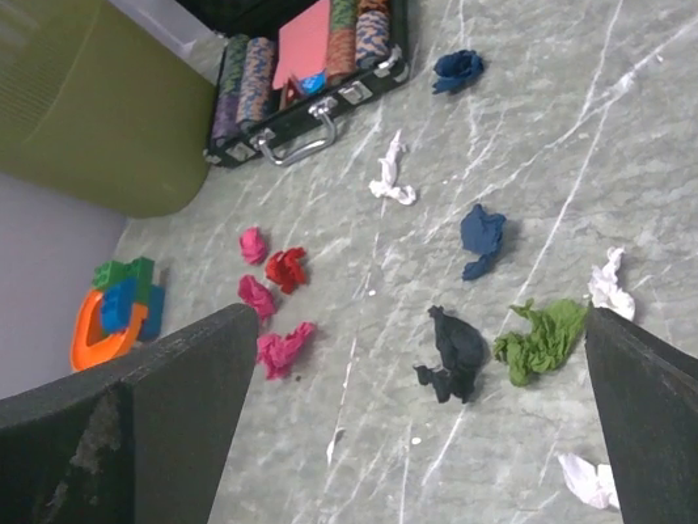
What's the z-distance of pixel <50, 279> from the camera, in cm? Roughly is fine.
87 cm
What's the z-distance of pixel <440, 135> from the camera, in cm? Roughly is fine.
54 cm
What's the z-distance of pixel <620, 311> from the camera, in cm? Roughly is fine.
36 cm
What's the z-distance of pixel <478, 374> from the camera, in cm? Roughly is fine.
43 cm
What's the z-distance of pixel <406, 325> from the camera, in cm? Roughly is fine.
49 cm
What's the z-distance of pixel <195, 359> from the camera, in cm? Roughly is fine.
12 cm
